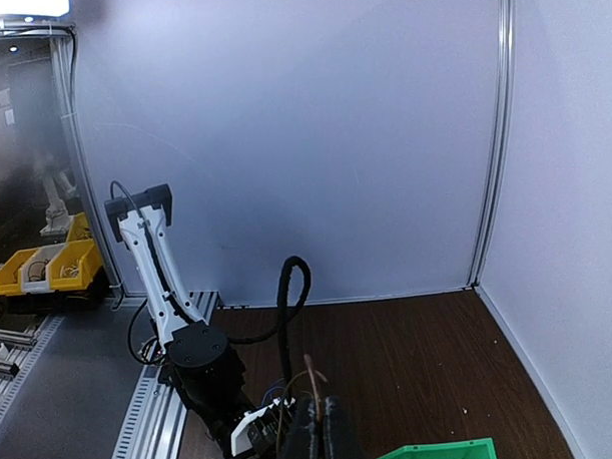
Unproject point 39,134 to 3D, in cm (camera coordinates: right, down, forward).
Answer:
(-68.8, -24.4, 66.8)

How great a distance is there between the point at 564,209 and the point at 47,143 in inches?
46.79

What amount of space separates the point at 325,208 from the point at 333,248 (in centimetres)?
10.8

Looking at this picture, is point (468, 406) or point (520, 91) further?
point (520, 91)

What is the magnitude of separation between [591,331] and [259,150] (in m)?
0.750

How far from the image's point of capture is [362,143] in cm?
71.7

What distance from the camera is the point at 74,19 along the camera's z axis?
53.7cm

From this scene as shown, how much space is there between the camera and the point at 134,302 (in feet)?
2.811

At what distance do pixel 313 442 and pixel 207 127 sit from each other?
2.311 ft

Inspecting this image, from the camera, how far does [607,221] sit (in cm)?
40.2

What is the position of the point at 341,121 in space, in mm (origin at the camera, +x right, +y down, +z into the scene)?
(73, -228, 694)

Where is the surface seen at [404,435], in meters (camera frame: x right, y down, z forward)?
(0.170, 0.361, 0.504)

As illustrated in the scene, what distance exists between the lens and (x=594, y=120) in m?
0.405

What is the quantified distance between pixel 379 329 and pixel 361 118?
471 mm

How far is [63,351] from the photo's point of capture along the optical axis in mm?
675

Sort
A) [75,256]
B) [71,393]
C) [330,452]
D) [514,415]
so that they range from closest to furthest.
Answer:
1. [330,452]
2. [514,415]
3. [71,393]
4. [75,256]

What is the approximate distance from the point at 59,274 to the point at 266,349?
603 millimetres

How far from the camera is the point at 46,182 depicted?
1073 millimetres

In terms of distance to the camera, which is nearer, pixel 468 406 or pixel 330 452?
pixel 330 452

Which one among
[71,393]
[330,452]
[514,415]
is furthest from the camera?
[71,393]

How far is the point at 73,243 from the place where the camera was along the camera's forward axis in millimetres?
836

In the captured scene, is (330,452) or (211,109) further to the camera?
(211,109)

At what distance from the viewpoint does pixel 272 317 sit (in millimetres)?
809
